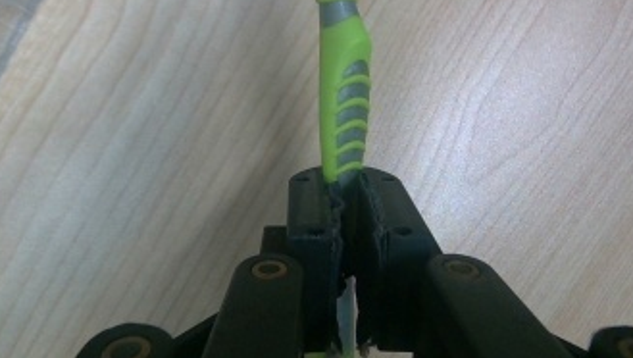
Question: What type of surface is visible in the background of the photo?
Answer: A light wood-grain surface

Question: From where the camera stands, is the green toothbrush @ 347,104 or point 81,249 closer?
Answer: the green toothbrush @ 347,104

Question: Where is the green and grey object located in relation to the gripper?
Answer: Between the black gripper's jaws

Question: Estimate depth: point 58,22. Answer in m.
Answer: about 0.126 m

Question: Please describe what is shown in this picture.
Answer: A black robotic gripper holds a slender green and grey object with a ridged grip, resembling a toothbrush handle, above a light wood-grain surface.

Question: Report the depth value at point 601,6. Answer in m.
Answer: about 0.133 m

